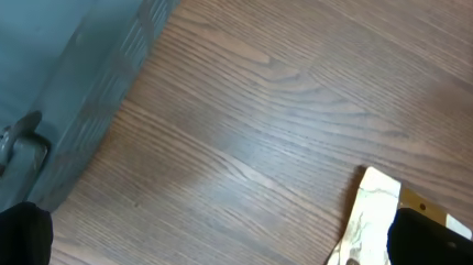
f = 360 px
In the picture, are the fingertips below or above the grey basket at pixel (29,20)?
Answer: Below.
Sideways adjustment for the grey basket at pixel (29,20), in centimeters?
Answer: Left by 21.1 cm.
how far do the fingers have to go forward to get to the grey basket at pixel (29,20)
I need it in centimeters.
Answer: 32.4 cm.
